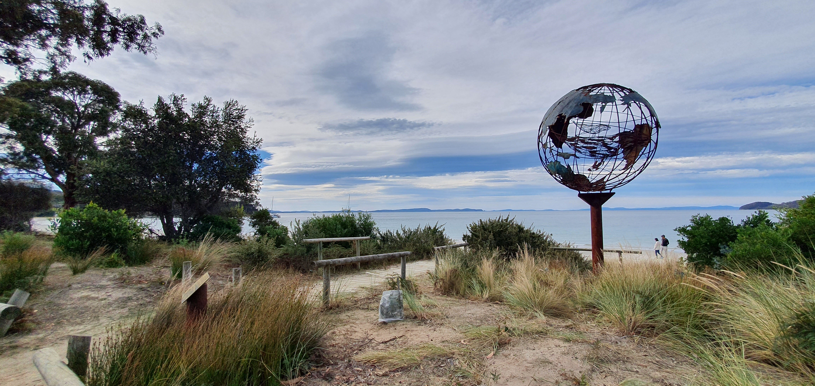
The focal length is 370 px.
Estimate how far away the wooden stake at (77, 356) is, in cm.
254.9
